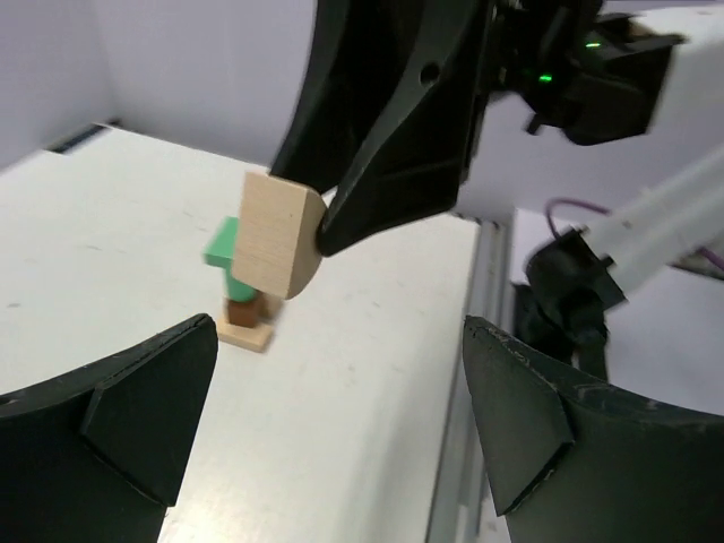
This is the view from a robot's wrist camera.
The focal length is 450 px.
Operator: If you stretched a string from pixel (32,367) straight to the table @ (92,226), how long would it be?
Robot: My estimate is 0.220 m.
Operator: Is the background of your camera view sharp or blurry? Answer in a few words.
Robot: Somewhat blurry
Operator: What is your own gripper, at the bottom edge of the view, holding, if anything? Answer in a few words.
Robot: Nothing
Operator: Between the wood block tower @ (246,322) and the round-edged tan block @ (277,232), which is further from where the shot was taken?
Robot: the wood block tower
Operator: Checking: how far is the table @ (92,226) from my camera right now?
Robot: 0.584 m or so.
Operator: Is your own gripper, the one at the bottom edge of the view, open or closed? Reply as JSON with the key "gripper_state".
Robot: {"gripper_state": "open"}
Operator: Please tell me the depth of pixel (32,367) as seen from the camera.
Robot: I'd say 0.430 m.
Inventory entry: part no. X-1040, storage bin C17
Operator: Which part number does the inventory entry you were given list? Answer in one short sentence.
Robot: The part number listed is X-1040.
